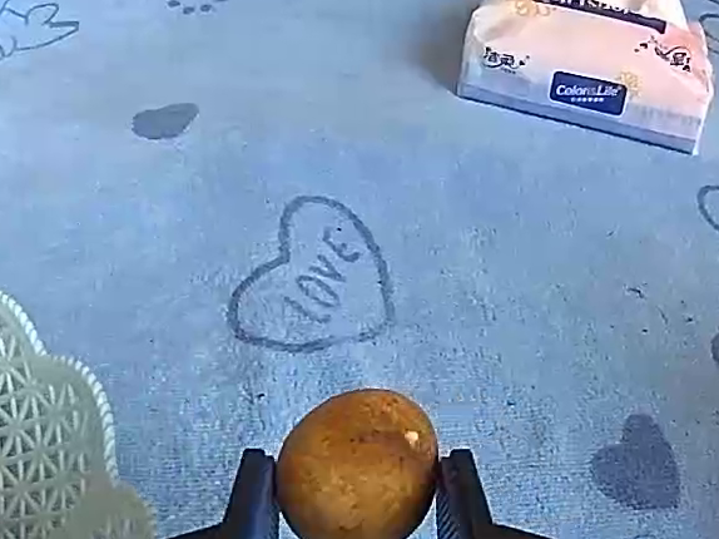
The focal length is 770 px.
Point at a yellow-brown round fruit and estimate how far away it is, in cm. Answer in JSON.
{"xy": [356, 470], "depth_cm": 11.3}
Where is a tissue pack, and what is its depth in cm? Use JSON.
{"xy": [599, 52], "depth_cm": 35.1}
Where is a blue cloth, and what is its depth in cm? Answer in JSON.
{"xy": [675, 357], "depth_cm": 26.0}
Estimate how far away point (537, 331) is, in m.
0.265
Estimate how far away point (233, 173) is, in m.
0.318
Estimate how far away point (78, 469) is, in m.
0.170
